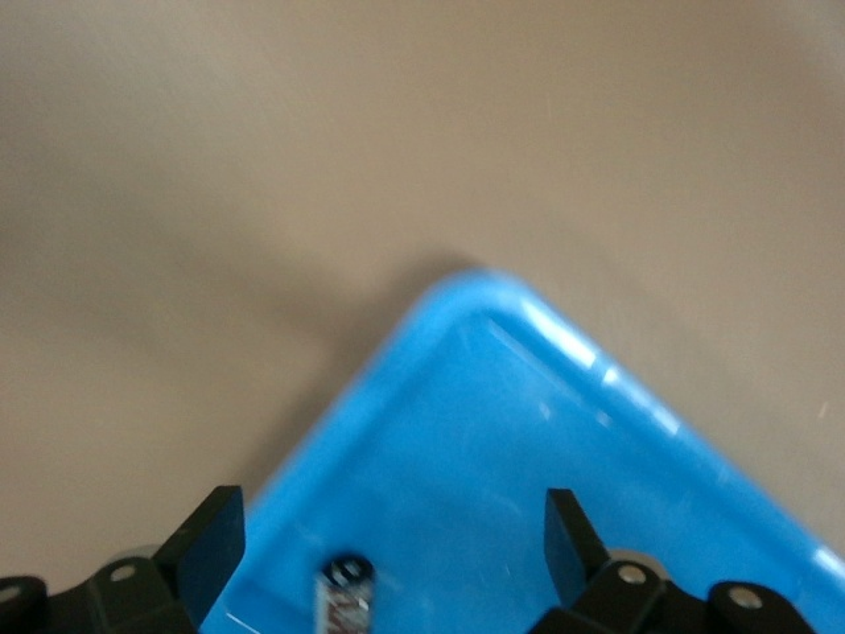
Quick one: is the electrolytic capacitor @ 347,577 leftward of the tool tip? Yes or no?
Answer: yes
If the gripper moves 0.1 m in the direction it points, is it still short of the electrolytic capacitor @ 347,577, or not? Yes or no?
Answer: no
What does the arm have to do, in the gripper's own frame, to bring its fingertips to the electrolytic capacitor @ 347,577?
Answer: 0.030 m left, then 0.075 m down, then 0.087 m forward
